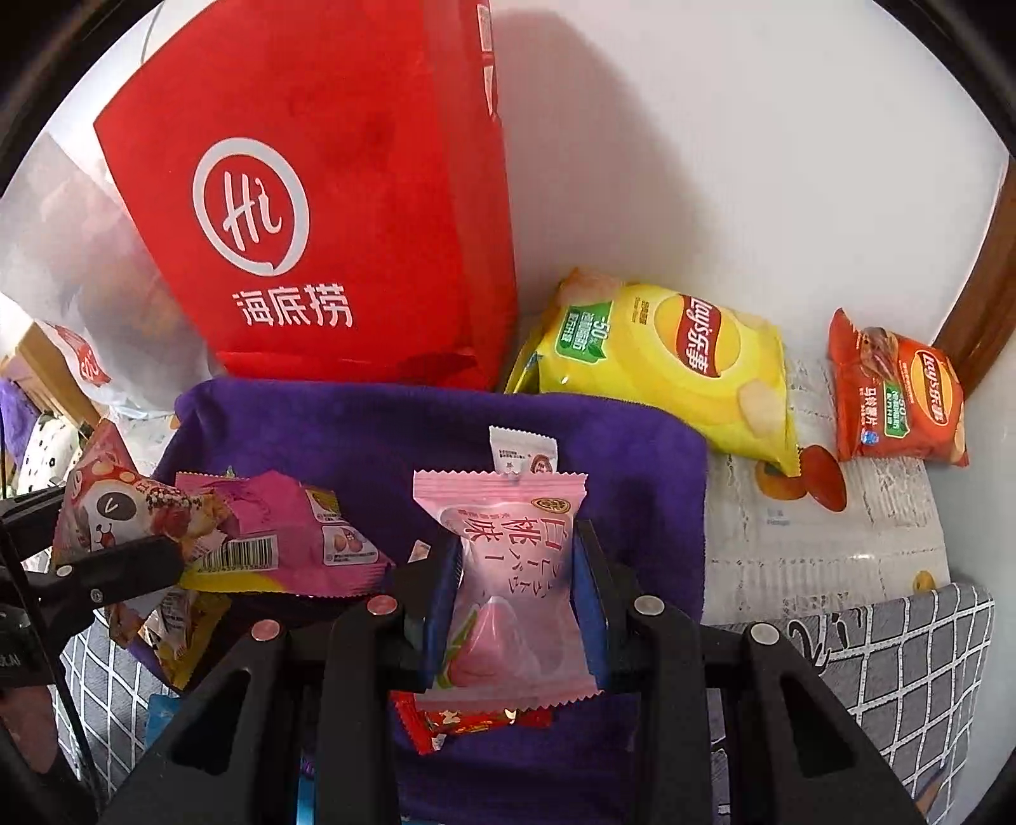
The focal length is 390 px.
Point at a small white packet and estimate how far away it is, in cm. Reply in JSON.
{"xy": [524, 451], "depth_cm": 18.8}
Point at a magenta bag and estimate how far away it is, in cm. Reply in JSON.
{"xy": [280, 534], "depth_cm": 13.5}
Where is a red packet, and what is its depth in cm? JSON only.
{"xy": [470, 721], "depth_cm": 12.3}
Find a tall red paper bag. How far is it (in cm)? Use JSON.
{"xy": [318, 223], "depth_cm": 14.3}
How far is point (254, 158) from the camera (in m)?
0.112
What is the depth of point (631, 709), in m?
0.126
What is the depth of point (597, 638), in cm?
7.6
